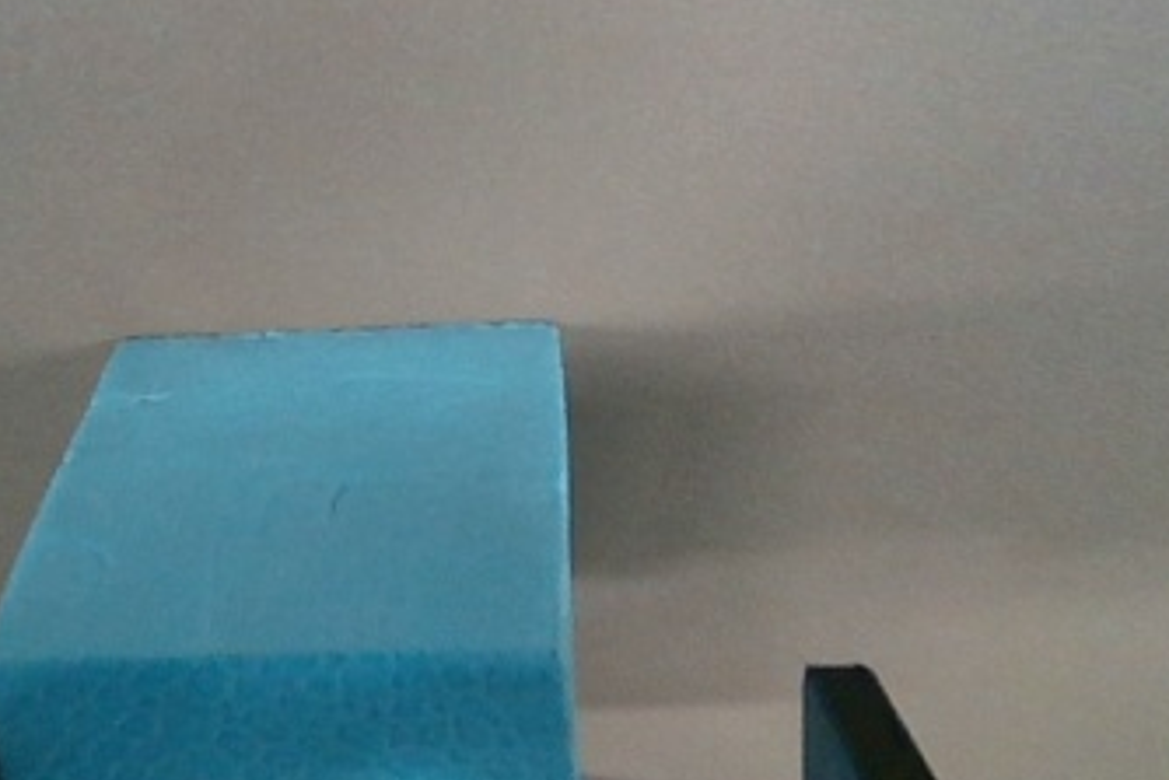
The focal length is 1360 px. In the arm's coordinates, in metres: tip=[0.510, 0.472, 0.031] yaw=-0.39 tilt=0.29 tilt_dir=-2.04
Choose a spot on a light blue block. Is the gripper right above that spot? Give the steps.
Light blue block: at (302, 662)
Spot straight below the gripper: (409, 687)
Gap right in the image ≈ -0.006 m
Gap up in the image ≈ 0.030 m
Image right, in the arm's axes = (cos(yaw), sin(yaw)) = (cos(-0.39), sin(-0.39)) = (0.925, -0.380)
Image up, in the arm's axes = (-sin(yaw), cos(yaw)) = (0.380, 0.925)
Move = gap right * image right + gap up * image up = -0.006 * (0.925, -0.380) + 0.030 * (0.380, 0.925) = (0.006, 0.030) m
Goal = tip + move = (0.510, 0.472) + (0.006, 0.030) = (0.516, 0.502) m
Length of the move = sqrt(0.006^2 + 0.030^2) = 0.031 m
Lined up (within 0.02 m)? 0.031 >= 0.02, so no
